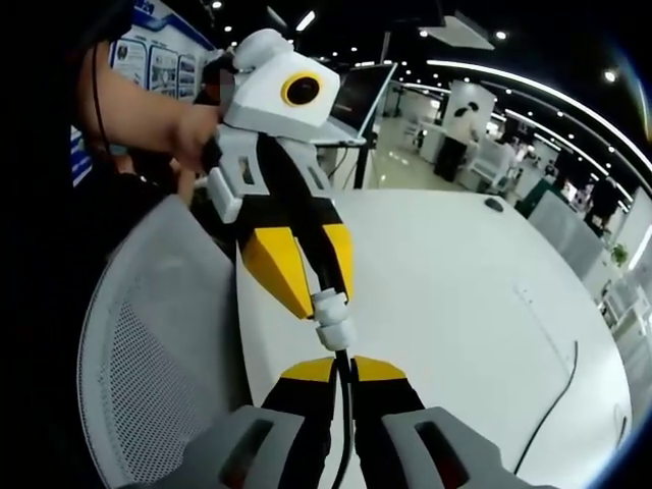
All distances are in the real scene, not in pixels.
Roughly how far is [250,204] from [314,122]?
0.09 meters

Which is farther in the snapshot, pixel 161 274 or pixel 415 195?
pixel 415 195

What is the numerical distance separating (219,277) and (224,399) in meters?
0.19

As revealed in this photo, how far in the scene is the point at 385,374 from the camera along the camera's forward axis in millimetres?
79

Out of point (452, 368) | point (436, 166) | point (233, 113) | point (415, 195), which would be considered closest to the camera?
point (233, 113)

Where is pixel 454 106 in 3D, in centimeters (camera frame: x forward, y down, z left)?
(377.1, -360.5, -292.3)

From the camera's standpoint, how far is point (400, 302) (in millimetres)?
336

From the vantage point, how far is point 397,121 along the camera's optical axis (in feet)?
14.58

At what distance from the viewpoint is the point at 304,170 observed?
14.6 cm

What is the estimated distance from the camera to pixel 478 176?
261.9cm

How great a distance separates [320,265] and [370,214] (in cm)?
41.7

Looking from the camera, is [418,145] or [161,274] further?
[418,145]

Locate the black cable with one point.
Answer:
(345, 402)

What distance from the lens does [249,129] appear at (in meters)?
0.12

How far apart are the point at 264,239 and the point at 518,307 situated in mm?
525

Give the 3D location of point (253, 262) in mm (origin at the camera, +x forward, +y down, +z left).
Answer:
(106, 5, 43)

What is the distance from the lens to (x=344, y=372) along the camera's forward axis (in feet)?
0.34

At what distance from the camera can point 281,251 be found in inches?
4.06
